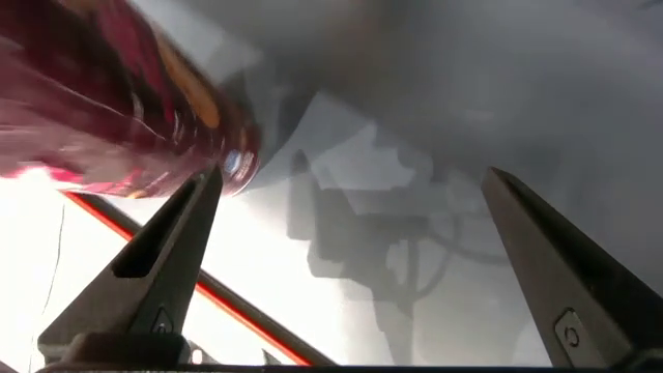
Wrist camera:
is the point at (x=168, y=291) further away than 200 mm from cam
Write 1 for yes and 0 for no.
0
is the point at (x=449, y=32) further away than 540 mm from cam
Write 1 for yes and 0 for no.
0
is the point at (x=93, y=218) further away than 170 mm from cam
Write 1 for yes and 0 for no.
1
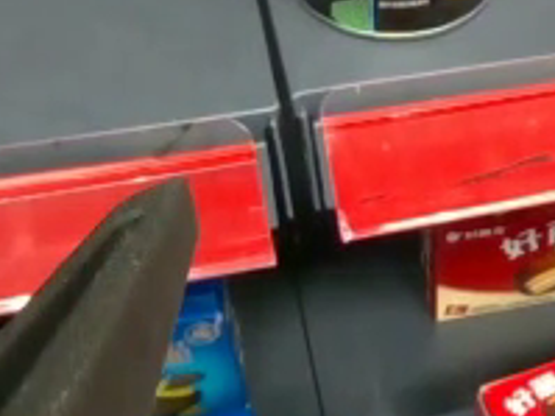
is the point at (x=107, y=163) further away than 600 mm from cam
Write 1 for yes and 0 for no.
0
is the point at (x=246, y=124) further away than 700 mm from cam
Write 1 for yes and 0 for no.
0
is the point at (x=140, y=168) further away than 650 mm from cam
Write 1 for yes and 0 for no.
0
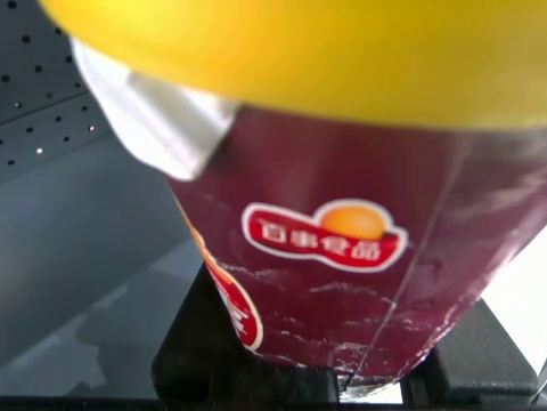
is the point at (x=89, y=119) further away than 800 mm from cam
Write 1 for yes and 0 for no.
0
is the point at (x=7, y=372) further away than 500 mm from cam
Write 1 for yes and 0 for no.
0
is the point at (x=128, y=330) further away than 600 mm from cam
Write 1 for yes and 0 for no.
0
